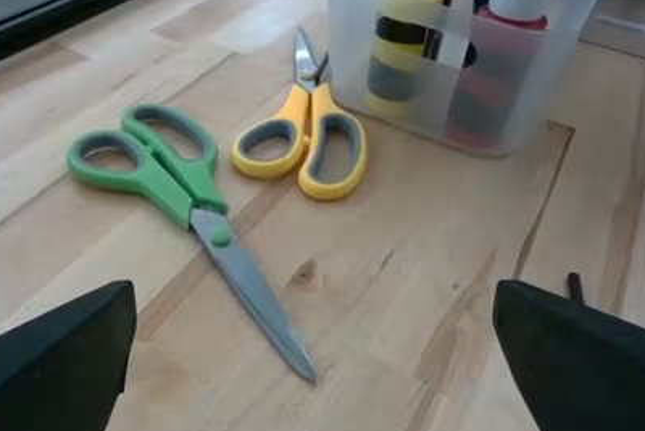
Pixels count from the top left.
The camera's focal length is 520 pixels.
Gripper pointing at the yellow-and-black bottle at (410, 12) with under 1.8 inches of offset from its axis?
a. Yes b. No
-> b. No
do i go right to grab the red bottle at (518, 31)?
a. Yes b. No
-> a. Yes
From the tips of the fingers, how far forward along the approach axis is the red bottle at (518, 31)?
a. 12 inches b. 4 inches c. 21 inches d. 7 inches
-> d. 7 inches
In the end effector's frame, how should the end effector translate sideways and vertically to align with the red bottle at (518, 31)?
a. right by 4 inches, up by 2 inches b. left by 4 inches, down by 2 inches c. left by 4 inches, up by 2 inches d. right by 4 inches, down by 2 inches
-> a. right by 4 inches, up by 2 inches
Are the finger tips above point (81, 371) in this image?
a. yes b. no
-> a. yes
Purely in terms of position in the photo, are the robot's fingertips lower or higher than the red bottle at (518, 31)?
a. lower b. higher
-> a. lower
